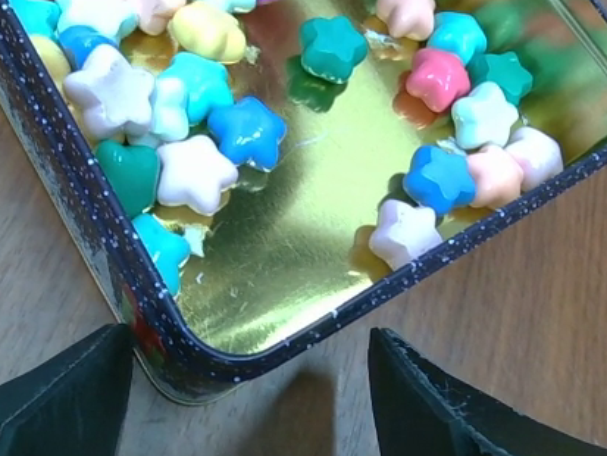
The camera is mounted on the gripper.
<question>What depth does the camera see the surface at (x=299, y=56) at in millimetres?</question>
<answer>205</answer>
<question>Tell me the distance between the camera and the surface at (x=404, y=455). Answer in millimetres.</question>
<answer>111</answer>
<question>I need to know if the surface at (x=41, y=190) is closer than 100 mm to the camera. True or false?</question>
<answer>false</answer>
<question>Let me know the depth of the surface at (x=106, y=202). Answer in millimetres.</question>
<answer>110</answer>
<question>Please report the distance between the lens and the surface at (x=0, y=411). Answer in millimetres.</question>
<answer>86</answer>
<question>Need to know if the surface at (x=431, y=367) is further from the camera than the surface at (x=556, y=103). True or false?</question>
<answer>false</answer>
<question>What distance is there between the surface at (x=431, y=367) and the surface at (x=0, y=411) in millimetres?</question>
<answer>78</answer>
